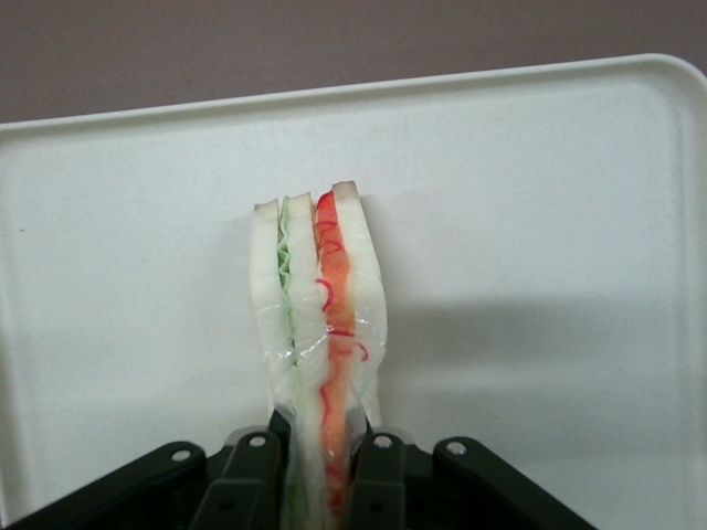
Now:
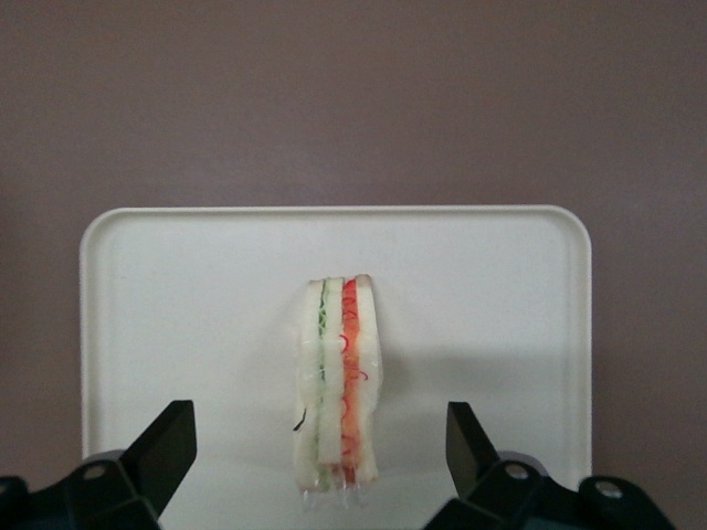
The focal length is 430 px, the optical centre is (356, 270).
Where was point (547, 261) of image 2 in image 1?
[645, 146]
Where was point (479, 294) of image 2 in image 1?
[542, 206]
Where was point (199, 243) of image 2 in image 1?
[120, 167]
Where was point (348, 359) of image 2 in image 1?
[337, 312]
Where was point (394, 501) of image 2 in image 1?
hidden
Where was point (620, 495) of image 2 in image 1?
on the gripper
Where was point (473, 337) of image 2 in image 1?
[535, 272]
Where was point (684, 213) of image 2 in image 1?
out of view
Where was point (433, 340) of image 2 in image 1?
[476, 282]
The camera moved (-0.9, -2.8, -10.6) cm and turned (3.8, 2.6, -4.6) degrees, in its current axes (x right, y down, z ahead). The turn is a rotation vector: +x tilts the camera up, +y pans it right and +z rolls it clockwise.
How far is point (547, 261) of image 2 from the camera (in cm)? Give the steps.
In image 1: (645, 146)
Lens distortion: small
With the camera's turn undone = (645, 146) rotated by (-3.8, -2.6, 4.6) degrees = (621, 201)
Disparity in x = 621 − 547 = 74 px
Pixels from centre = 621 − 356 = 265 px
Depth = (focal length × move right − pixels from centre × move ahead) ÷ disparity = (430 × (-0.9) − 265 × (-10.6)) ÷ 74 = (-387 − (-2809)) ÷ 74 = 2422 ÷ 74 = 32.7 cm
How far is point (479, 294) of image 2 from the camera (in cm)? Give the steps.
In image 1: (542, 206)
Lens distortion: small
With the camera's turn undone = (542, 206) rotated by (-3.8, -2.6, 4.6) degrees = (521, 250)
Disparity in y = 250 − 294 = -44 px
Pixels from centre = 250 − 270 = -20 px
Depth = (focal length × move down − pixels from centre × move ahead) ÷ disparity = (430 × (-2.8) − (-20) × (-10.6)) ÷ (-44) = (-1204 − 212) ÷ (-44) = -1416 ÷ (-44) = 32.2 cm
